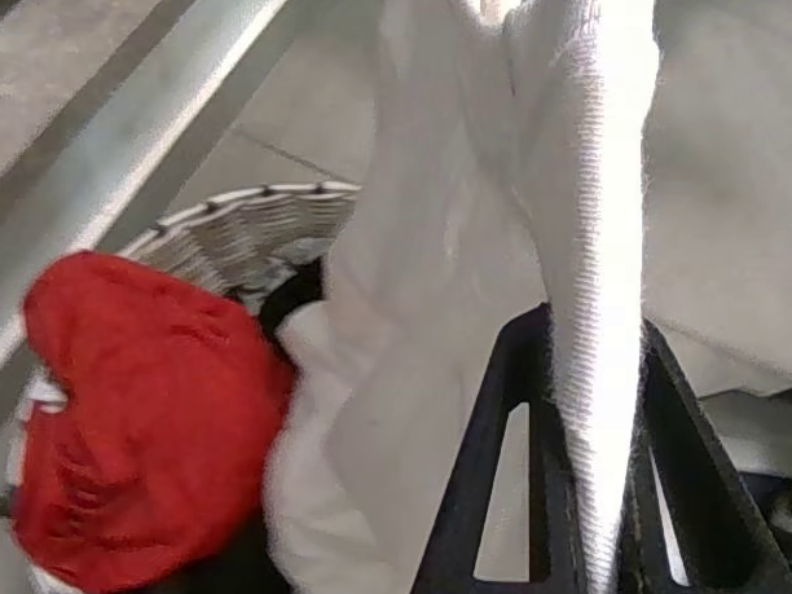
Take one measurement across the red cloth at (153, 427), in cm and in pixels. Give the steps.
Real span: about 19.1 cm
Endpoints: (146, 584), (161, 272)
Span in pixels = sqrt((161 - 146)^2 + (584 - 272)^2) = 312 px
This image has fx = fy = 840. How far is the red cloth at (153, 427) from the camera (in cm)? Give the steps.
Distance from the camera = focal length * real span / span in pixels = 840 * 19.1 / 312 = 51.4 cm
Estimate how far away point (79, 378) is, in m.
0.500
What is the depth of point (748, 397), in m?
0.750
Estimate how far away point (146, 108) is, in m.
0.855
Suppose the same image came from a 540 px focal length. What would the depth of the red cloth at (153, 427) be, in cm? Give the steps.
Distance from the camera = focal length * real span / span in pixels = 540 * 19.1 / 312 = 33.1 cm
